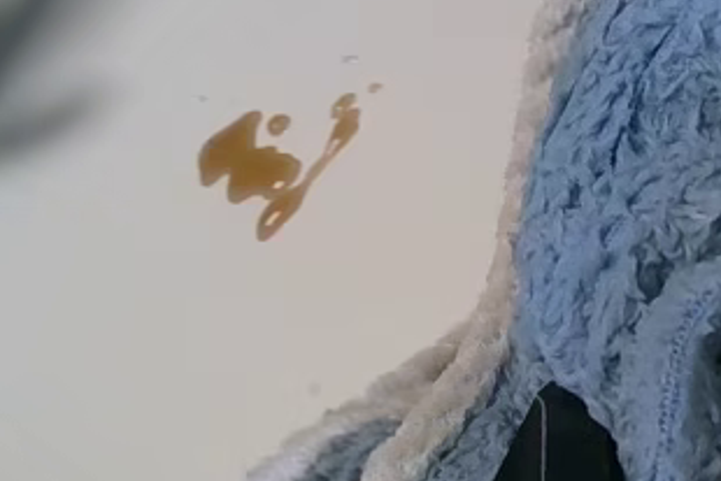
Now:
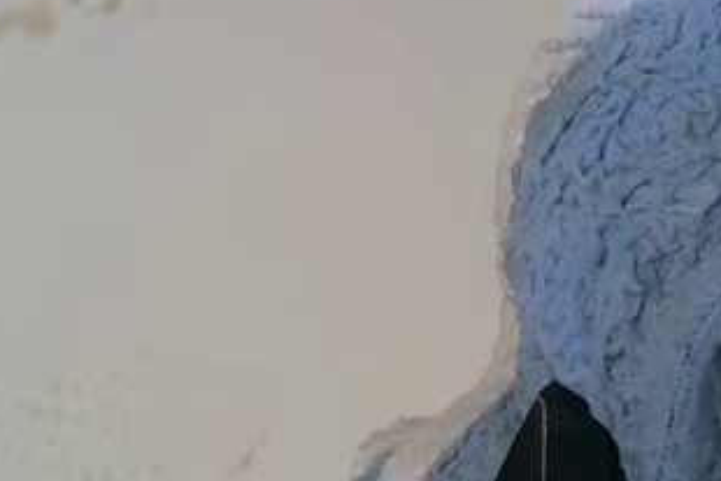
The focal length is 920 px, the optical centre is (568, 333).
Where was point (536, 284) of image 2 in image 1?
moved
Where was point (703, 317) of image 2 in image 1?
moved
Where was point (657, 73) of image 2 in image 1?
moved
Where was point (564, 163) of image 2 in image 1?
moved
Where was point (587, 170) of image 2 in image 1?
moved
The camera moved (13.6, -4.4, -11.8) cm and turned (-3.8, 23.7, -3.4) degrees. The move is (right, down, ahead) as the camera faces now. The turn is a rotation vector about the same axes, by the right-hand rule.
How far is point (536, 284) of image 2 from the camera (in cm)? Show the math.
Match in image 1: it moved, so can't triangulate
Depth ≈ 11.6 cm
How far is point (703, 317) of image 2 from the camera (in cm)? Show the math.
Match in image 1: it moved, so can't triangulate
Depth ≈ 9.9 cm
